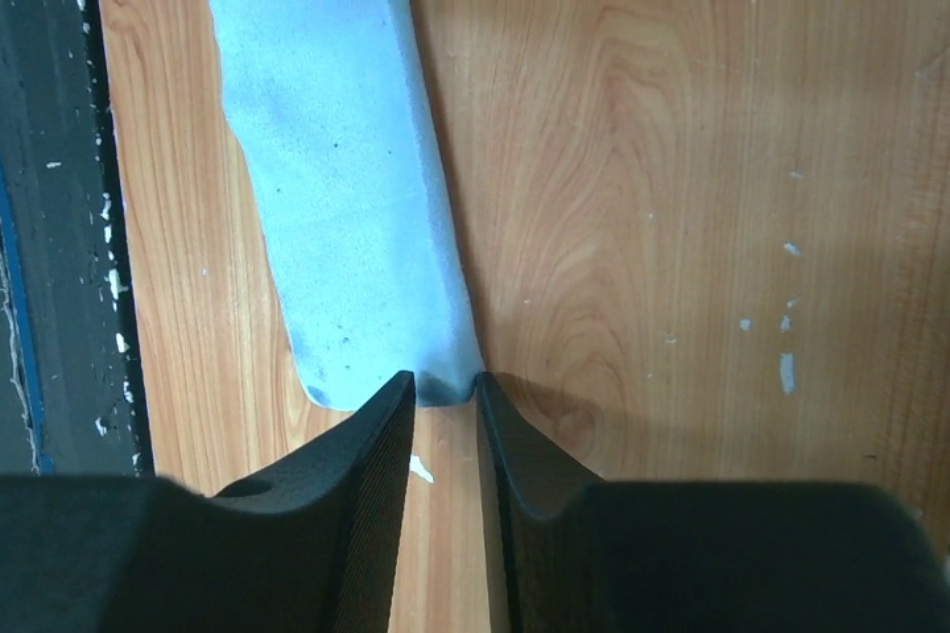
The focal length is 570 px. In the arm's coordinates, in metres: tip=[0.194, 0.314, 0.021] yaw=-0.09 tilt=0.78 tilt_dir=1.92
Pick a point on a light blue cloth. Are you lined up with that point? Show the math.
Light blue cloth: pixel (325, 98)
Spot straight below the gripper: (448, 384)
Gap right in the picture ≈ -0.038 m
Gap up in the picture ≈ 0.077 m
Picture right, in the arm's axes = (cos(yaw), sin(yaw)) = (cos(-0.09), sin(-0.09)) = (0.996, -0.090)
Picture up, in the arm's axes = (-sin(yaw), cos(yaw)) = (0.090, 0.996)
Move = gap right · picture right + gap up · picture up = -0.038 · (0.996, -0.090) + 0.077 · (0.090, 0.996) = (-0.031, 0.080) m
New position = tip + move = (0.194, 0.314) + (-0.031, 0.080) = (0.163, 0.394) m
Length of the move = √((-0.031)² + 0.080²) = 0.086 m
Lined up (within 0.02 m)? 0.086 ≥ 0.02, so no
